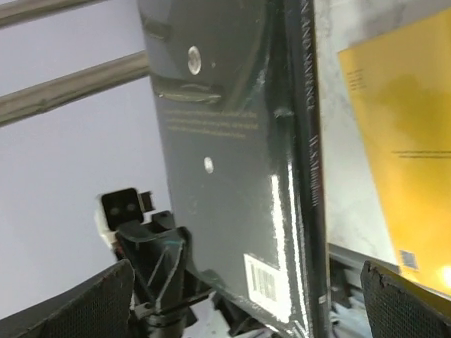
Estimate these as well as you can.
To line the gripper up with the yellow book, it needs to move 11.3 centimeters right.
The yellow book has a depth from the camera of 25.5 centimeters.
